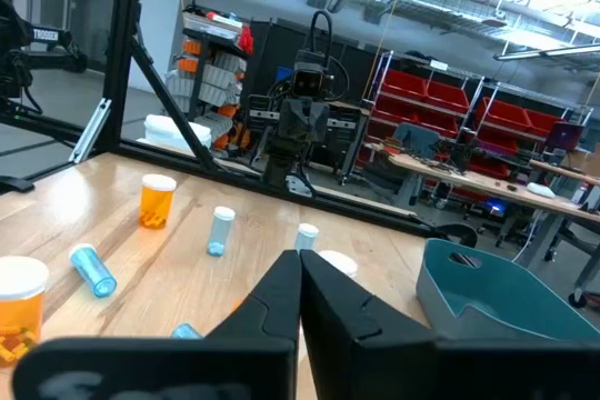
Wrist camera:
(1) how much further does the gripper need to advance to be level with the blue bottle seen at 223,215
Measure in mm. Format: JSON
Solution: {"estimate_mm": 324}
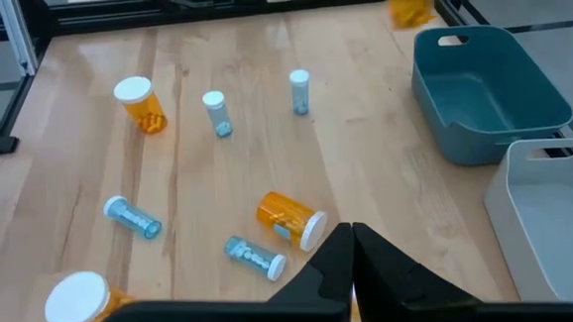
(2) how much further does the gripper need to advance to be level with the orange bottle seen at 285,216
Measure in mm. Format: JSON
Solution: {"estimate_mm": 204}
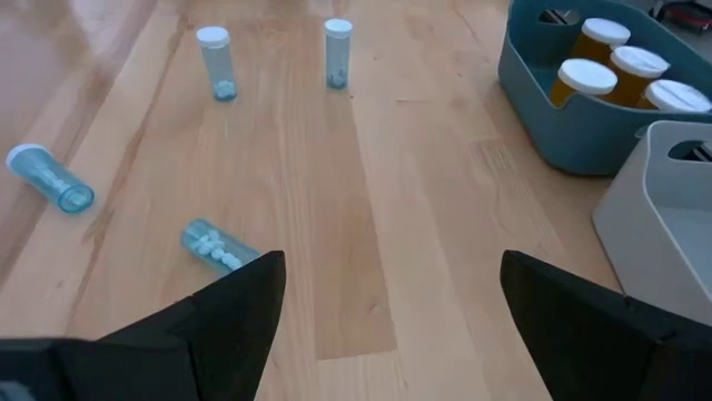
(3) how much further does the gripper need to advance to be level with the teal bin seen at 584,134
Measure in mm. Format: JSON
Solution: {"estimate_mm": 185}
